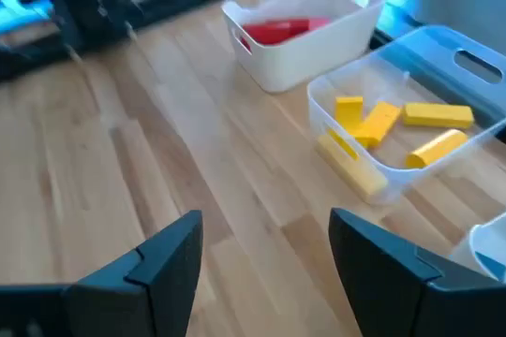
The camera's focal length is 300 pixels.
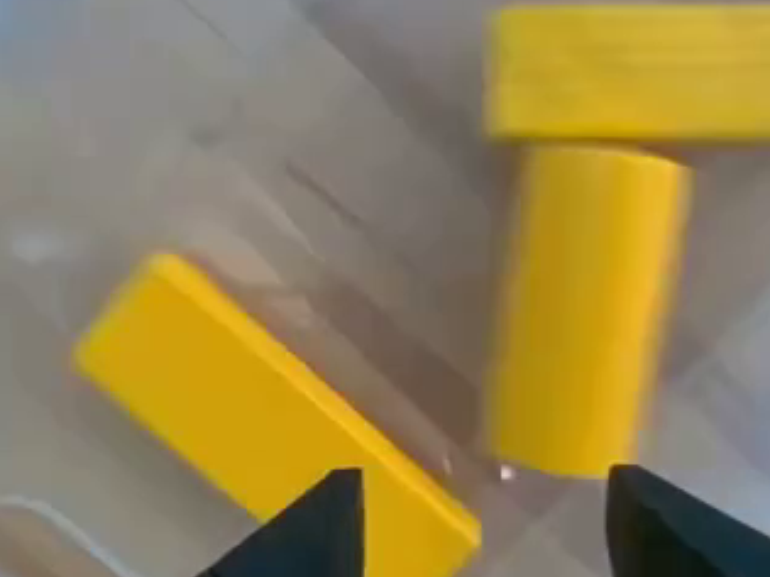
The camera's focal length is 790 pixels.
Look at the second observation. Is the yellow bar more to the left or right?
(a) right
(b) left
(b)
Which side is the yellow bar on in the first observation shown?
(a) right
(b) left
(a)
